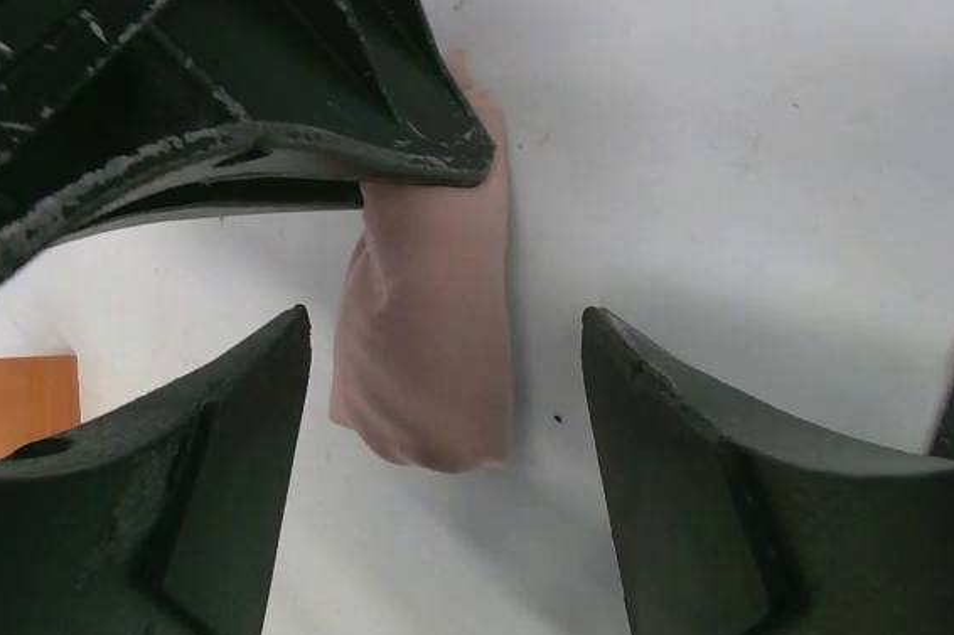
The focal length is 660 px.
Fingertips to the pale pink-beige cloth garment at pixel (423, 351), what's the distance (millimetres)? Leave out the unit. 9
